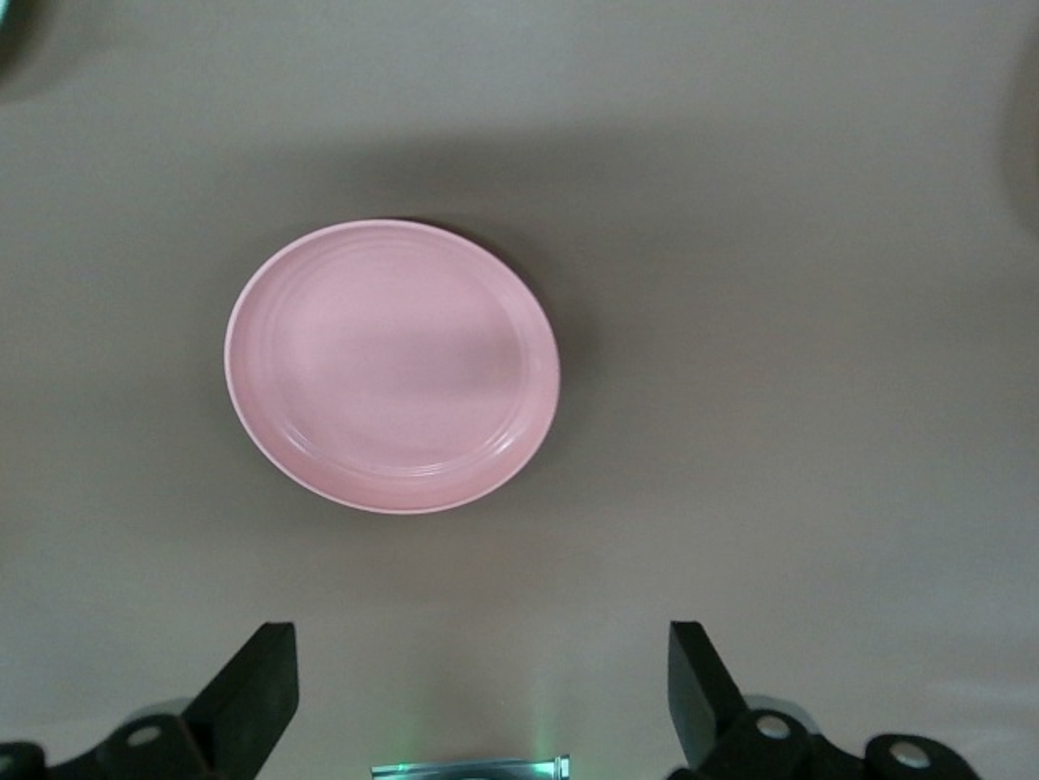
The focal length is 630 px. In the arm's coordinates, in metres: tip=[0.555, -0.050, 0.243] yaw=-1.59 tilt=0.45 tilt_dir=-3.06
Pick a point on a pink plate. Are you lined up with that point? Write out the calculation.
Pink plate: at (390, 364)
Where the gripper would land: (483, 293)
Gap right in the image ≈ -0.061 m
Gap up in the image ≈ -0.046 m
Image right, in the arm's axes = (cos(yaw), sin(yaw)) = (cos(-1.59), sin(-1.59)) = (-0.019, -1.000)
Image up, in the arm's axes = (-sin(yaw), cos(yaw)) = (1.000, -0.019)
Move = gap right × image right + gap up × image up = -0.061 × (-0.019, -1.000) + (-0.046) × (1.000, -0.019) = (-0.045, 0.062) m
New position = tip + move = (0.555, -0.050) + (-0.045, 0.062) = (0.510, 0.012) m
Length of the move = √((-0.045)² + 0.062²) = 0.077 m
Lined up (within 0.02 m)? 0.077 ≥ 0.02, so no
